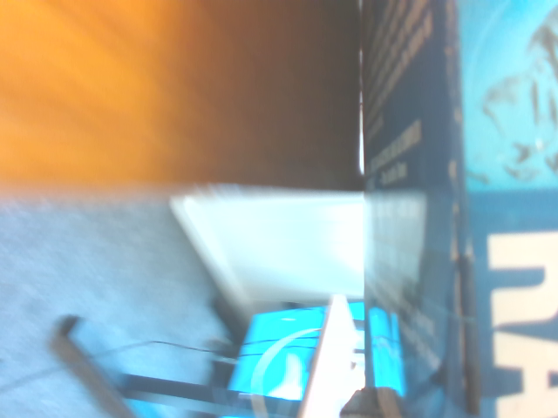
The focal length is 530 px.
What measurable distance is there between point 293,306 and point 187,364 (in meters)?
0.445

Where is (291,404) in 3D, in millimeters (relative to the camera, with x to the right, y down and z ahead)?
(26, 465, 1230)

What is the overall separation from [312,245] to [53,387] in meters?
0.867

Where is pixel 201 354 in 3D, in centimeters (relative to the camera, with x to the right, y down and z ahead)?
(-29.2, 56.3, 197.5)

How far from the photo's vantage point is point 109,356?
1548 mm

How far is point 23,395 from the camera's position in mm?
1288

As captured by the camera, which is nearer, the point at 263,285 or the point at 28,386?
the point at 28,386

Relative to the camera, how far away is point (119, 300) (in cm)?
160.2

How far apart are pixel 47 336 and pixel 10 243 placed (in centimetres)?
26.1

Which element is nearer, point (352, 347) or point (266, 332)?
point (352, 347)

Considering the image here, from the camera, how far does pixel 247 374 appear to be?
4.826ft

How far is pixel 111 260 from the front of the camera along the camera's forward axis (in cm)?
158.0

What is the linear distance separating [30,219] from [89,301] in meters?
0.294

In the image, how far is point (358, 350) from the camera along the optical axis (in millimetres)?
1232

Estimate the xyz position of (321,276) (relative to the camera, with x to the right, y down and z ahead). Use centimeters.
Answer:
(14.4, 25.6, 185.8)

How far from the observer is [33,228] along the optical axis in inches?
52.99

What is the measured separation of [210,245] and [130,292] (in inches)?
16.22

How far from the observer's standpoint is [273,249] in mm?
1873

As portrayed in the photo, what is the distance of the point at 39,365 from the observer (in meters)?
1.336

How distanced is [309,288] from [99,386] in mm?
776
